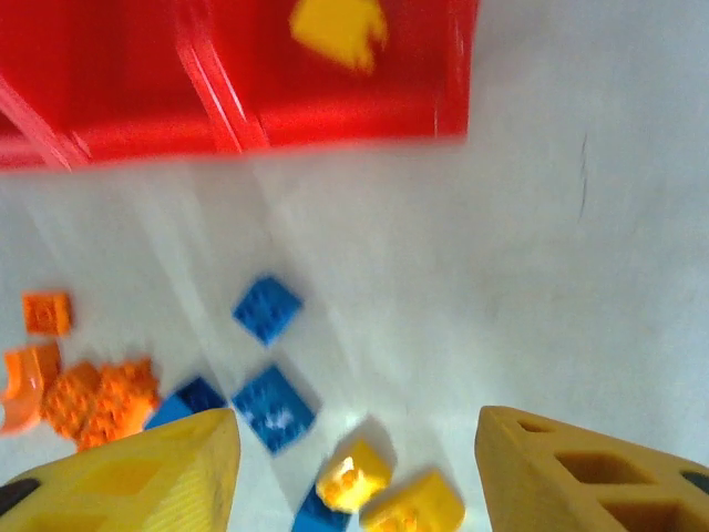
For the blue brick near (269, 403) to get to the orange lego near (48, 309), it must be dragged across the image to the left.
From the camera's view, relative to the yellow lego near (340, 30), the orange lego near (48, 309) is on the left.
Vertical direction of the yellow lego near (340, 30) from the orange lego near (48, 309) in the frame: up
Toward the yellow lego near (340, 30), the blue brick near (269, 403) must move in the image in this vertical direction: up.
